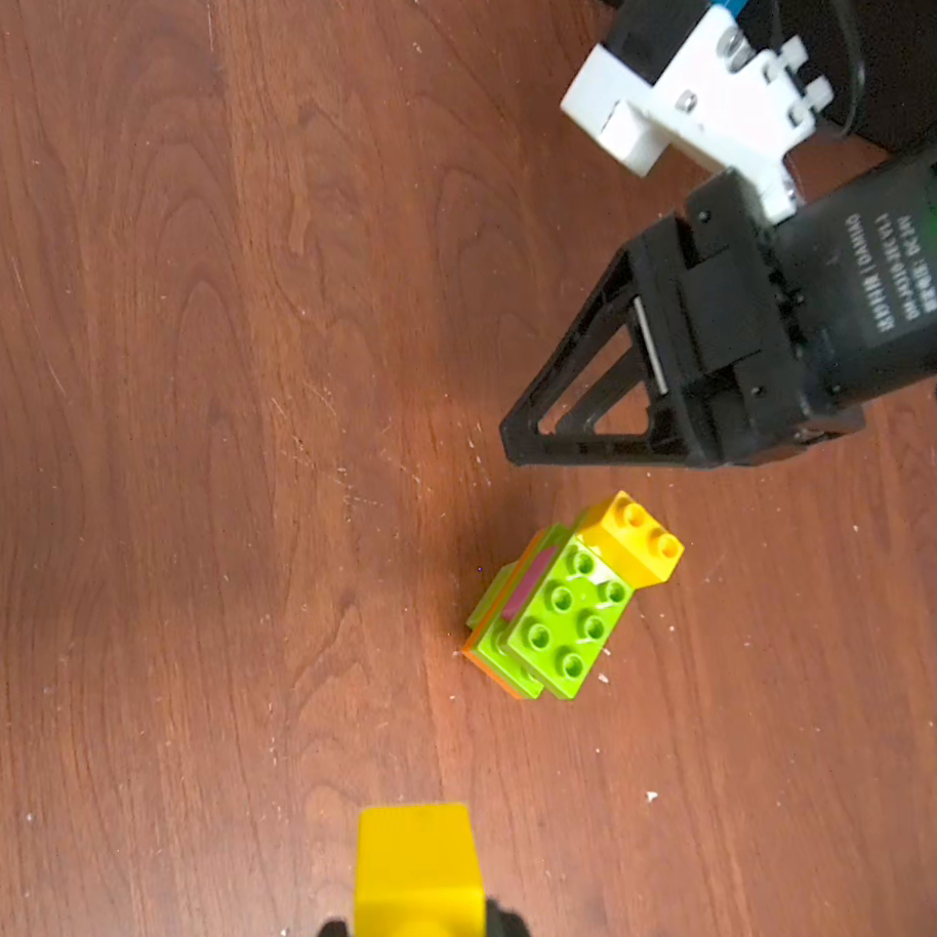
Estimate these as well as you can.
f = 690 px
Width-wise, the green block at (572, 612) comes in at 0.035m.
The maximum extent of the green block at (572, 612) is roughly 0.050m.
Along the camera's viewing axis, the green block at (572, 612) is 0.275m out.
